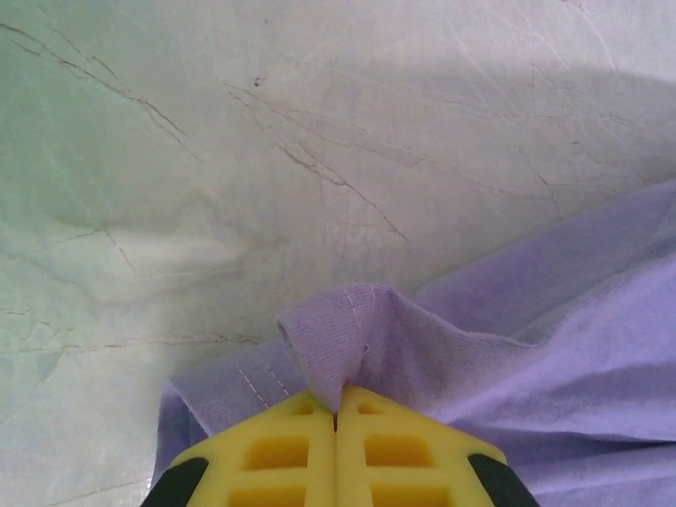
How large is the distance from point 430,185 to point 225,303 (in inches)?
3.14

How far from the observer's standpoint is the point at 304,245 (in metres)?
0.139

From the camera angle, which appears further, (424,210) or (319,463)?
(424,210)

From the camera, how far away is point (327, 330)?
0.091 m

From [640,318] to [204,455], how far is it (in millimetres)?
154

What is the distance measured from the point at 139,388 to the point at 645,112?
20.3 cm

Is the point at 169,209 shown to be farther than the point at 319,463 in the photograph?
Yes

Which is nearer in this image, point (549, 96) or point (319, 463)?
point (319, 463)

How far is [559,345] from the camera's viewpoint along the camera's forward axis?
139 millimetres

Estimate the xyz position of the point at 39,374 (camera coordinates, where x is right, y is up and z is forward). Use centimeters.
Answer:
(-9.4, -3.8, 13.2)

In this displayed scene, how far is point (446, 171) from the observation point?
14.2cm

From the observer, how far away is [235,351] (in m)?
0.138

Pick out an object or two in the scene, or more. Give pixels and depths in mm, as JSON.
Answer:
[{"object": "hem", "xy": [338, 343], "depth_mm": 91}]

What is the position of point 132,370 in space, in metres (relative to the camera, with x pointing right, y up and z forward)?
(-0.066, -0.038, 0.136)

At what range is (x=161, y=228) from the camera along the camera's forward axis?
0.132 meters

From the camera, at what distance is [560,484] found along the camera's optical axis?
0.509 feet

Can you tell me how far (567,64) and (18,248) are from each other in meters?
0.191

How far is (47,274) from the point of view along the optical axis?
0.422 ft
